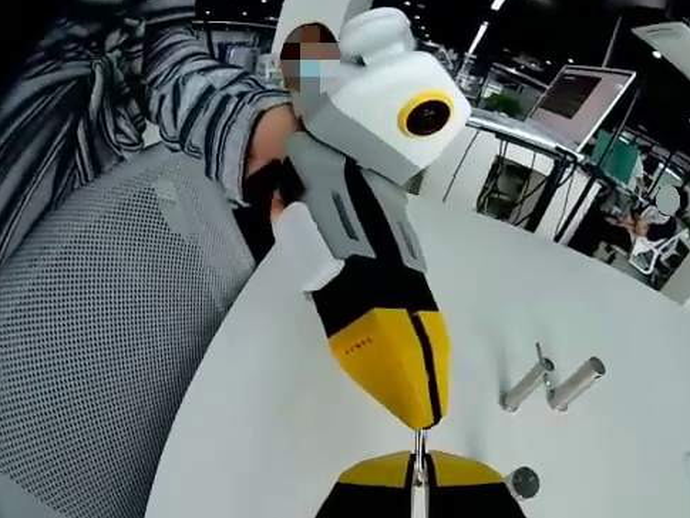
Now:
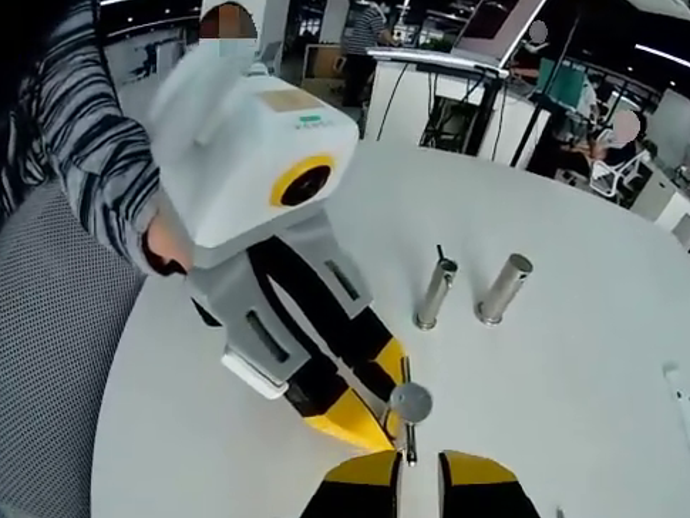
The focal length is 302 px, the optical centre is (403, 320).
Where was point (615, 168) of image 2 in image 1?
[655, 245]
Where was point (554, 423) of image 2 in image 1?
[596, 499]
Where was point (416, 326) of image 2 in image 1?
[499, 408]
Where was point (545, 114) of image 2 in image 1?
[596, 186]
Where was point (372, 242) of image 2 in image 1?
[462, 320]
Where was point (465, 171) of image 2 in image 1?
[536, 252]
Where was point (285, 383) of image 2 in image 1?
moved
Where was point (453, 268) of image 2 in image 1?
[549, 368]
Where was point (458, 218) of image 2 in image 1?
[532, 304]
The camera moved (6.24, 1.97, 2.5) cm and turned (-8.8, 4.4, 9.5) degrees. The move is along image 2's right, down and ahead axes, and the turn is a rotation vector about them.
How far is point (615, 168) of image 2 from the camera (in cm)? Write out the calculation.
Match in image 1: (655, 245)
Lens distortion: too large to triangulate
Estimated depth: about 165.1 cm
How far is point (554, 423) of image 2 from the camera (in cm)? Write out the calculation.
Match in image 1: (596, 499)
Lens distortion: too large to triangulate
Estimated depth: about 20.5 cm
